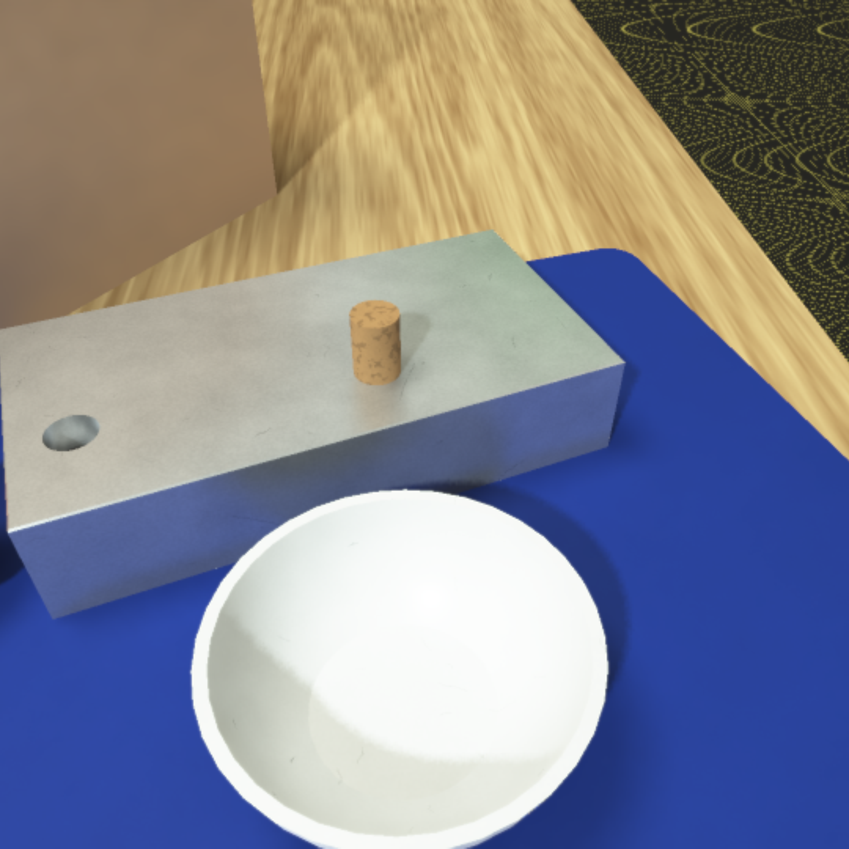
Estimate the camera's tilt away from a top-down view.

48 deg.

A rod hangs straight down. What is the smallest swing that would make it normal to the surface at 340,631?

34 deg.

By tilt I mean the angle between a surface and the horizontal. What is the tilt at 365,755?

0 deg.

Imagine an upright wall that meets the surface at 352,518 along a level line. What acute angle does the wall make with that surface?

13 deg.

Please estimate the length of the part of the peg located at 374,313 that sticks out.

2.0 cm.

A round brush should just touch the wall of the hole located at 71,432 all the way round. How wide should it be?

1.4 cm.

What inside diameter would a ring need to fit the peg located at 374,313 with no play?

1.4 cm.

